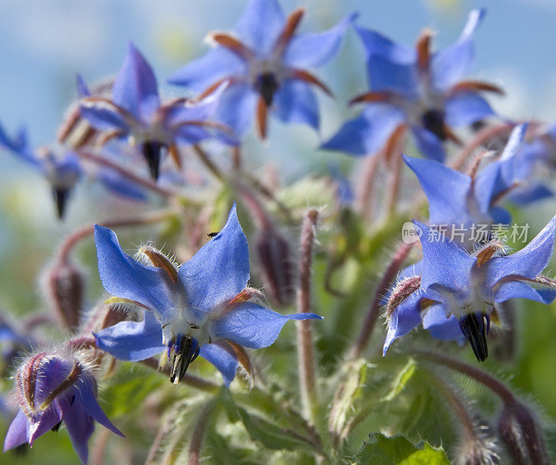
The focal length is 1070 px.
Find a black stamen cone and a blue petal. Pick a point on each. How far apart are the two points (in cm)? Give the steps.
Black stamen cone: at (476, 333), depth ≈ 12.2 cm
Blue petal: at (252, 325), depth ≈ 12.0 cm
Offset in the image plane ≈ 2.5 cm
Depth offset = 12.2 − 12.0 = 0.2 cm
Total distance = √(offset in the image plane² + depth offset²) = √(2.5² + 0.2²) = 2.5 cm
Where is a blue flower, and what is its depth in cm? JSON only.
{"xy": [188, 304], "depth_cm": 12.2}
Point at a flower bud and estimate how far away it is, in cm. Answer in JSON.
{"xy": [276, 265], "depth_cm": 15.6}
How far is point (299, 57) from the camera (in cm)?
16.3
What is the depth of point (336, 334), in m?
0.170
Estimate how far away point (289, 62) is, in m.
0.164
